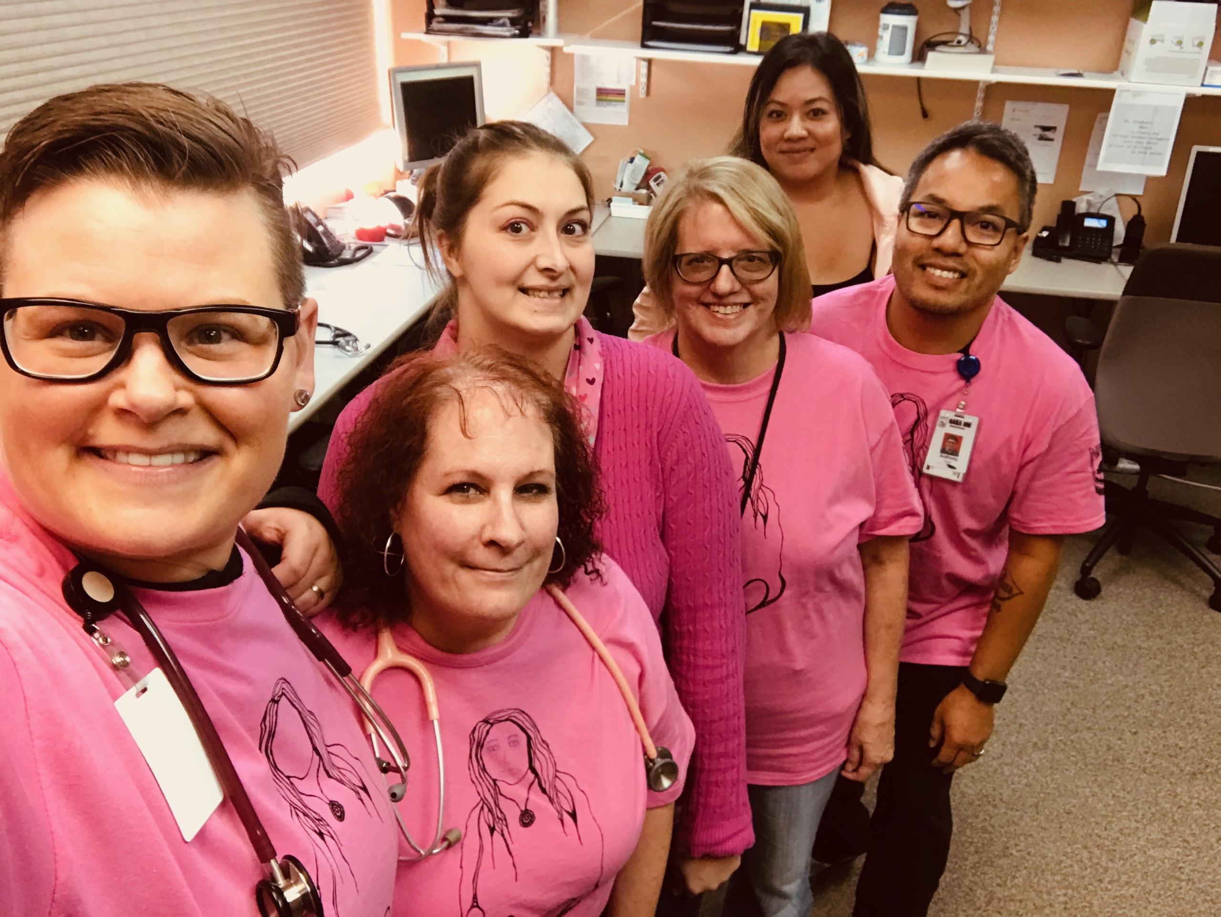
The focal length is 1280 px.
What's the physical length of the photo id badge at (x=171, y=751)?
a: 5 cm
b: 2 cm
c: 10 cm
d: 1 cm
c

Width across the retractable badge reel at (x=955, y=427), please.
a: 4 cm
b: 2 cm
a

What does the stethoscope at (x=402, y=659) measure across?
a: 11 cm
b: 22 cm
b

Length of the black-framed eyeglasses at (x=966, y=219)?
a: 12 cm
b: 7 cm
a

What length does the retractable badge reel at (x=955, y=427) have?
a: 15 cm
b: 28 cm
a

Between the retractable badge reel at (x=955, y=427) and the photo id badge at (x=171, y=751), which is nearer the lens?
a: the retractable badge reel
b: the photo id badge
b

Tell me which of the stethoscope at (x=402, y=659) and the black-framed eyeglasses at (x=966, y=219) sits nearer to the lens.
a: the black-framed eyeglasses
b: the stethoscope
b

